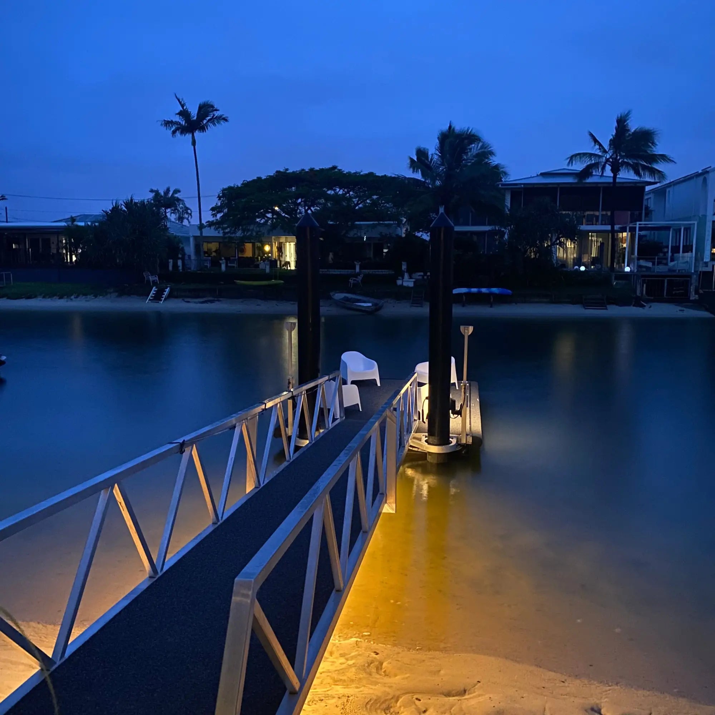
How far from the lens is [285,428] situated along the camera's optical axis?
7.13 meters

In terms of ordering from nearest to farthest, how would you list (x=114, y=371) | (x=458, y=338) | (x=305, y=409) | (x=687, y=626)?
(x=687, y=626)
(x=305, y=409)
(x=114, y=371)
(x=458, y=338)

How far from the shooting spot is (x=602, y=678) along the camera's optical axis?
4652 mm

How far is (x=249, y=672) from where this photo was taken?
2957mm

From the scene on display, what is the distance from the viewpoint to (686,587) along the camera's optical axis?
604cm

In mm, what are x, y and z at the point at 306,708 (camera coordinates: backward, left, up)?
(-4066, 303, -2100)

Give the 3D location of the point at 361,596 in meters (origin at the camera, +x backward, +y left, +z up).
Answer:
(-5.85, -0.04, -2.06)

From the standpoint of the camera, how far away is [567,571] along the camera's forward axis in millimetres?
6355

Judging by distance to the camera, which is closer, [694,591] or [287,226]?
[694,591]

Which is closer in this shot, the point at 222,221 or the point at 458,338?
the point at 458,338

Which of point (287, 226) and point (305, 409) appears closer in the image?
point (305, 409)

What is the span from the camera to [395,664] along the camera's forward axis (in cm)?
471

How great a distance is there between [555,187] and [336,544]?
40449 millimetres

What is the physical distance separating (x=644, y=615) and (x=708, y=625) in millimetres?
466

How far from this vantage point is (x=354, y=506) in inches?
209

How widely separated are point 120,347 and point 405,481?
46.8ft

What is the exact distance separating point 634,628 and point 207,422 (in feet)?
25.9

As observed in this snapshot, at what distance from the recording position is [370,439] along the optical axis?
720 cm

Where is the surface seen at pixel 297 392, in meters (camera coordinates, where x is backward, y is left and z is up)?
(-7.45, 0.66, -0.38)

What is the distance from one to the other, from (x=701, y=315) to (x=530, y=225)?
9497 millimetres

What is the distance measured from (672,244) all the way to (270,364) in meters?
30.8

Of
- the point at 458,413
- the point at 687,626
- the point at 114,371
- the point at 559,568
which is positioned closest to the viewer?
the point at 687,626

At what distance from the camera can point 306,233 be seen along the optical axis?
9352mm
